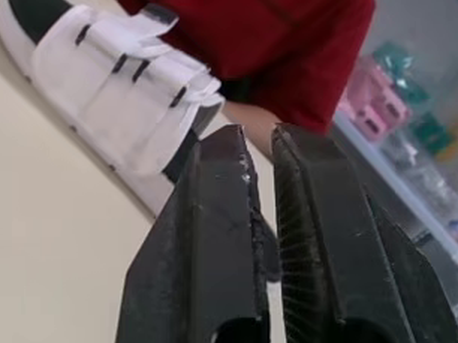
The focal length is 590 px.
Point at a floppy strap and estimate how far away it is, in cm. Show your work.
Location: (124, 90)
Edge pixels: (65, 14), (184, 133)
Size in the image = sqrt((184 - 65)^2 + (133 - 14)^2) = 168 px
Physical size ≈ 10.3 cm
Depth = focal length * physical size / size in the image = 590 * 10.3 / 168 = 36.2 cm
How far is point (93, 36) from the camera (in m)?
0.350
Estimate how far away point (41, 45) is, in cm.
35.4
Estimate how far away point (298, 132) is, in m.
0.092
